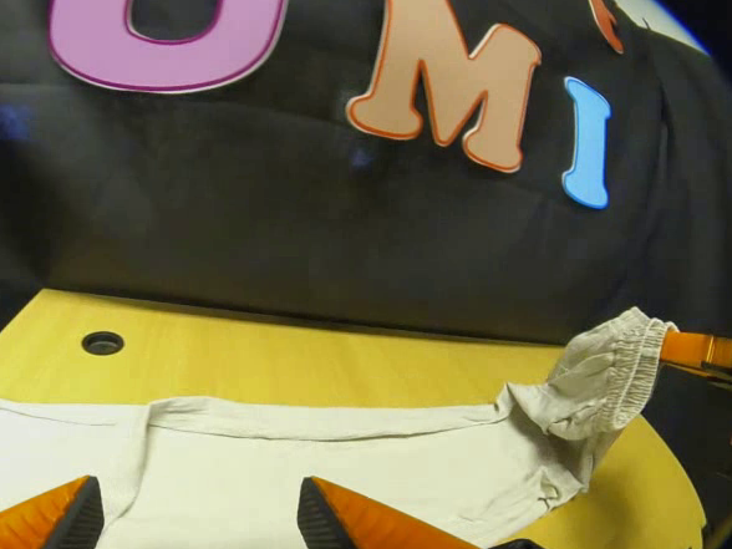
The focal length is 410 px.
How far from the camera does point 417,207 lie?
0.556 m

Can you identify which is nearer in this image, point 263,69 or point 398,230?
point 263,69

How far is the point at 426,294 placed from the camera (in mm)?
639

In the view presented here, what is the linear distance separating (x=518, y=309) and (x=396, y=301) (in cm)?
27.0

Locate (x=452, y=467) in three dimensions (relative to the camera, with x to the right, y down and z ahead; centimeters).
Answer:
(11.0, 21.8, 37.3)

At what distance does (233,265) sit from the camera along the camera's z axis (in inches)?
20.22

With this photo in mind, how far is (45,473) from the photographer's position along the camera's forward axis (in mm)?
195

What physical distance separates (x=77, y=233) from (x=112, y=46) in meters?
0.285

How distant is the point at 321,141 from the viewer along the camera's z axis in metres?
0.464

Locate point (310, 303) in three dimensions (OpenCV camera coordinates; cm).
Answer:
(-8.2, 4.8, 58.4)

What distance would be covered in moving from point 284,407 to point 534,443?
336 mm

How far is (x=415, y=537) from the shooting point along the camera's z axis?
9.5cm

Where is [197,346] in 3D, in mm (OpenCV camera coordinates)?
(-211, 104, 462)

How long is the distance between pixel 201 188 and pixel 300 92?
0.182 m

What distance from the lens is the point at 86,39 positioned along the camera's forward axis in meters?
0.291

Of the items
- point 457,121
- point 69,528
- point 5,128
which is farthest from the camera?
point 457,121

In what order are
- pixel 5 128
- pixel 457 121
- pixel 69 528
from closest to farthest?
pixel 69 528, pixel 5 128, pixel 457 121

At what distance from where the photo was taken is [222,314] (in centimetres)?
56.1

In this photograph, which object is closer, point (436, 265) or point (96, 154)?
point (96, 154)

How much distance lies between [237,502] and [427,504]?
0.179 m

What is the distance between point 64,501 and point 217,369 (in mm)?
366

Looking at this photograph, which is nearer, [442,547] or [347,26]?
[442,547]

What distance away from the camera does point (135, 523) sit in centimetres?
19.7
